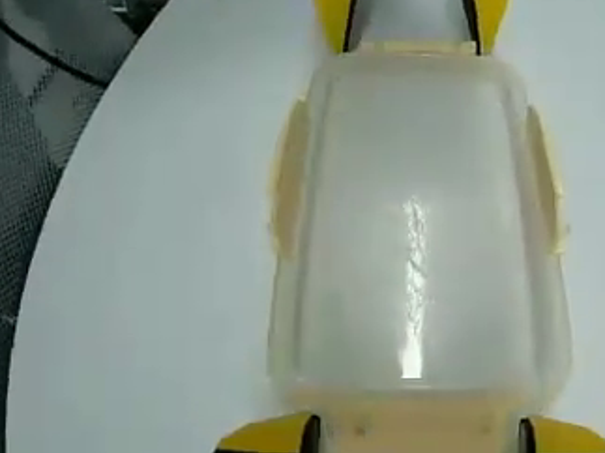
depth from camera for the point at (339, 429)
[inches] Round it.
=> Somewhere near 5 inches.
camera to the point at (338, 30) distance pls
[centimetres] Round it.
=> I'd estimate 19 centimetres.
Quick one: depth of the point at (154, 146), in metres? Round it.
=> Roughly 0.21 metres.
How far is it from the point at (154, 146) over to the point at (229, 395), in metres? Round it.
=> Best guess: 0.14 metres.
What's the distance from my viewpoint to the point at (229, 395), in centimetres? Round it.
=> 15 centimetres from the camera.
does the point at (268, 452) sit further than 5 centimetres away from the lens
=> yes
